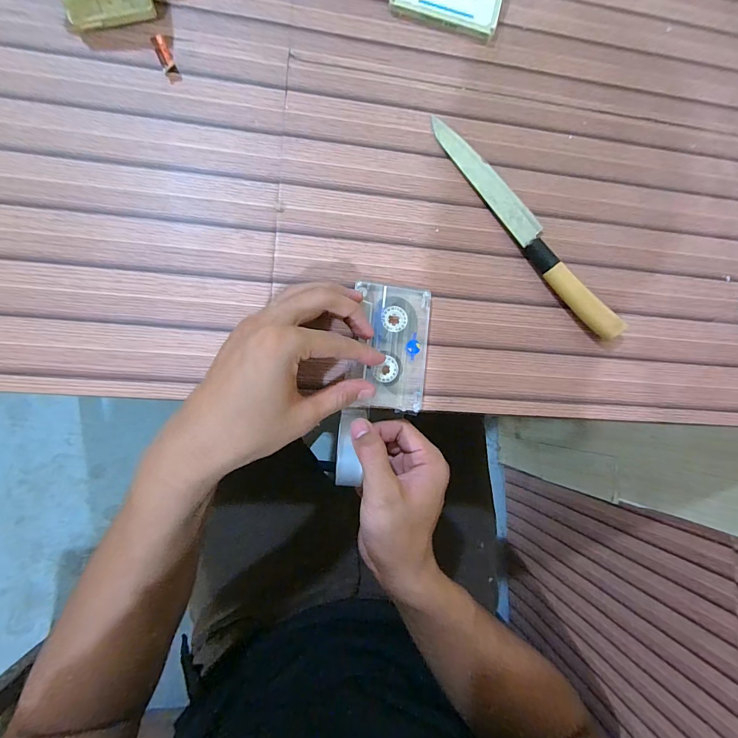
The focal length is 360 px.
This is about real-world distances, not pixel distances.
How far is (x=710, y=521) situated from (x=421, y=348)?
533 millimetres

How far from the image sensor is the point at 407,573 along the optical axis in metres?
0.26

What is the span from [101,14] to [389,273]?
0.30 m

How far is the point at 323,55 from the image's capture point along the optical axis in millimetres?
320

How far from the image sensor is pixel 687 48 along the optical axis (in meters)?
0.38

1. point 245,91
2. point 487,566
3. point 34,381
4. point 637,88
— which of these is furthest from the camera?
point 487,566

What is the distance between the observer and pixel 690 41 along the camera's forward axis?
0.38 metres

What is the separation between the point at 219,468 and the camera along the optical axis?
0.708 ft

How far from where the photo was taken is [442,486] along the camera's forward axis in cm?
28.3

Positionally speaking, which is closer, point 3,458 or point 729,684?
point 729,684

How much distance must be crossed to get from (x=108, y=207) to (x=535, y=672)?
51.3 cm

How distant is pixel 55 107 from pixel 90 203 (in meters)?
0.08

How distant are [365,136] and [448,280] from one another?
147 millimetres

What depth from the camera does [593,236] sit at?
13.53 inches

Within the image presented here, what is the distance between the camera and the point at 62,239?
277 millimetres

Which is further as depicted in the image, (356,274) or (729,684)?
(729,684)

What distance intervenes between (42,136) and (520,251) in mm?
400

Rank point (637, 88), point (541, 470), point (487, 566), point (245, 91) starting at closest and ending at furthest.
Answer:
point (245, 91) → point (637, 88) → point (487, 566) → point (541, 470)

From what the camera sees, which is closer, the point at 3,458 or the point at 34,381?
the point at 34,381

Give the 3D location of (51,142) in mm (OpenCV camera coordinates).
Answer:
(-248, -177, 285)

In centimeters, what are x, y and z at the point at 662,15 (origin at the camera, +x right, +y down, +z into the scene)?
(30.7, -37.0, 38.1)

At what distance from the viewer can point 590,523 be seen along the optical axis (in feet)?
2.43

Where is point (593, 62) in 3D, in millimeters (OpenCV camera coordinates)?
(220, -302, 358)
